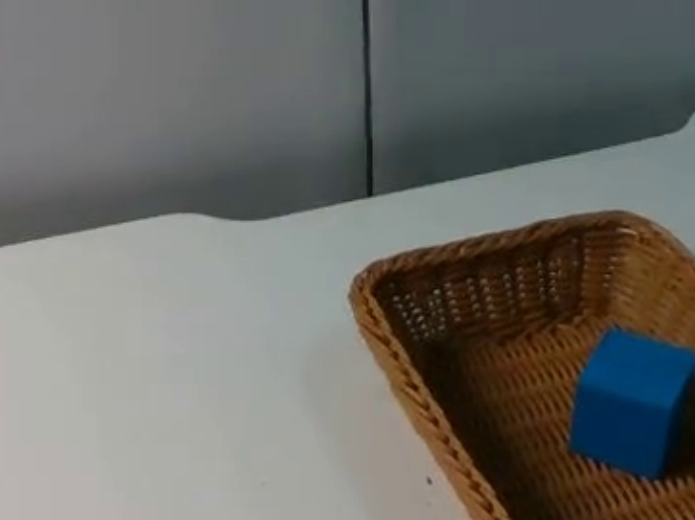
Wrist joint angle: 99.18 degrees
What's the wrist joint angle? 99.18 degrees
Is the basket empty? No, it has a blue block in it.
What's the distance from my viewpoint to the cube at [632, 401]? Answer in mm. 570 mm
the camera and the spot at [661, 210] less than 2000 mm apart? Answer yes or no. Yes
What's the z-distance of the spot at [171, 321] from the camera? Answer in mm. 732 mm
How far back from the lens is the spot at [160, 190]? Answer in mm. 860 mm
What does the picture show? A brown woven container with a blue block inside sits on a white surface in front of grey panels.
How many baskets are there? There is one basket.
